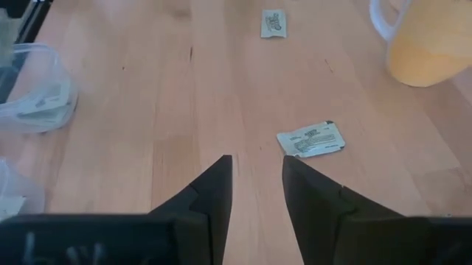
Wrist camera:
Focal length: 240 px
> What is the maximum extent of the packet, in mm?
roughly 60 mm
